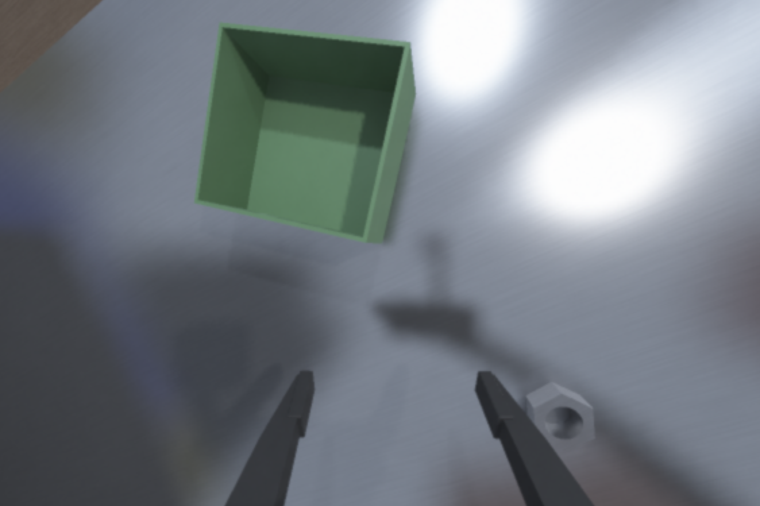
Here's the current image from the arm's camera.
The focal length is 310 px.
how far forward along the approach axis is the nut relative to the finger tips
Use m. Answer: 0.031m.
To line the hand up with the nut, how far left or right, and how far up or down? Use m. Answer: 0.114m right and 0.068m down in the gripper frame.
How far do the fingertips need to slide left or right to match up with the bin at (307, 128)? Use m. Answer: Just about 0.057m left.
